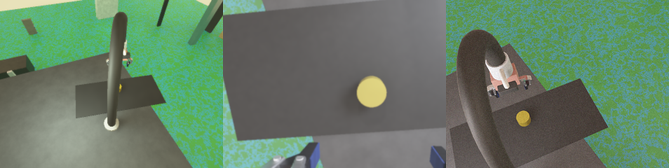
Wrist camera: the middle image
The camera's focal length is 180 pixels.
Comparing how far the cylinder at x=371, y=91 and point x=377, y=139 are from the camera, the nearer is the cylinder at x=371, y=91.
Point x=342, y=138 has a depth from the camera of 38.7 centimetres.
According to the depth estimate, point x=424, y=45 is 32.2 centimetres from the camera.
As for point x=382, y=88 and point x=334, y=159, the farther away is point x=334, y=159.
